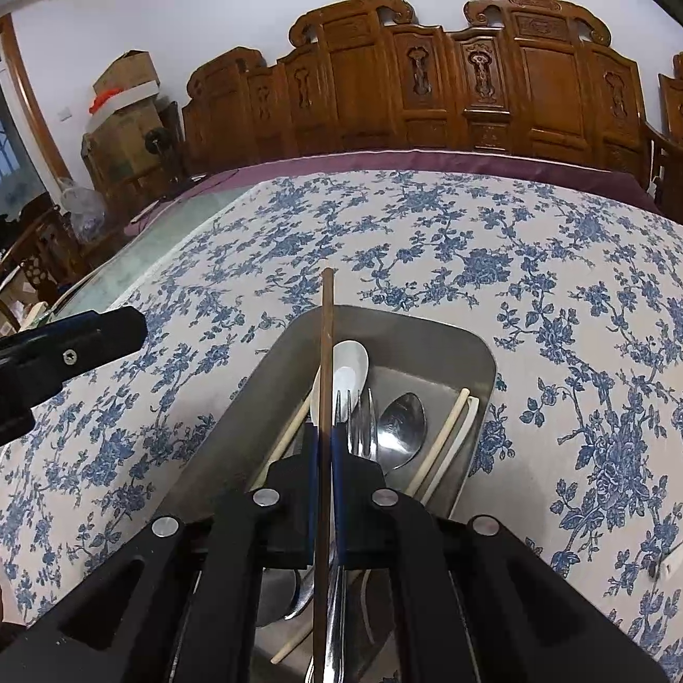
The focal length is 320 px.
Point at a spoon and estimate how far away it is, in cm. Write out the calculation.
Location: (403, 427)
Opposite edges: (401, 395), (401, 466)
Size in pixels = 466 - 395 = 71 px
True size ~ 4.0 cm
Distance = focal length * true size / size in pixels = 320 * 4.0 / 71 = 18.0 cm
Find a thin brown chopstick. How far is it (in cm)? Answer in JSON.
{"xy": [327, 323], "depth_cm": 15.1}
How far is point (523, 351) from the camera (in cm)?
19.9
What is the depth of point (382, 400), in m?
0.204
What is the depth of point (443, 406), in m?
0.189
